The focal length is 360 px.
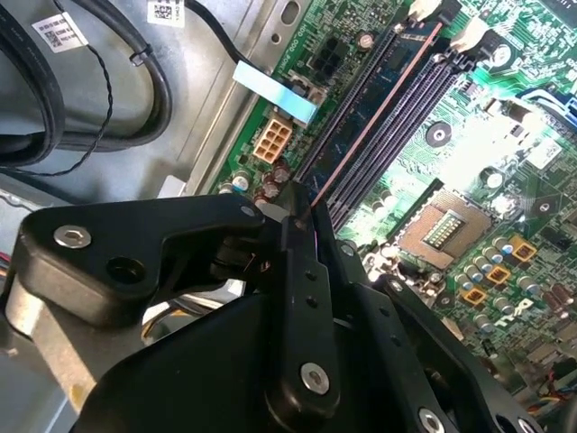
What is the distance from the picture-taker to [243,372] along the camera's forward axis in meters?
0.07

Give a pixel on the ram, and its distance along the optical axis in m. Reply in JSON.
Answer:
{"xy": [317, 193], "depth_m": 0.158}

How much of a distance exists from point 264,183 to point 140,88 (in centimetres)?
7.5

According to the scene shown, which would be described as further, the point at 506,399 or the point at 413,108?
the point at 413,108

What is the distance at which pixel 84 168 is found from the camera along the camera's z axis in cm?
18.4

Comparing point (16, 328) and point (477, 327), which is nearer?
point (16, 328)

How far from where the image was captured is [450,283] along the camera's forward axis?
0.21 meters

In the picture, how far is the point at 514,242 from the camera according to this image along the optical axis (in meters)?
0.19

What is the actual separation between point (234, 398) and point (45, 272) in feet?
0.13

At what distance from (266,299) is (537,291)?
204mm

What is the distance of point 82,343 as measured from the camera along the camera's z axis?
0.06 m

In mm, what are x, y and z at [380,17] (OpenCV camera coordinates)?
(37, -79, 142)

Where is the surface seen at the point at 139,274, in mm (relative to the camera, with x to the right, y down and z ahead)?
(-30, 12, 71)

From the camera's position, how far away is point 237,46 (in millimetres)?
159

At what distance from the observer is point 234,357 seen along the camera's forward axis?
0.224ft

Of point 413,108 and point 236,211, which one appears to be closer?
point 236,211

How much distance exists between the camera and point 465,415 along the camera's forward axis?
0.08m
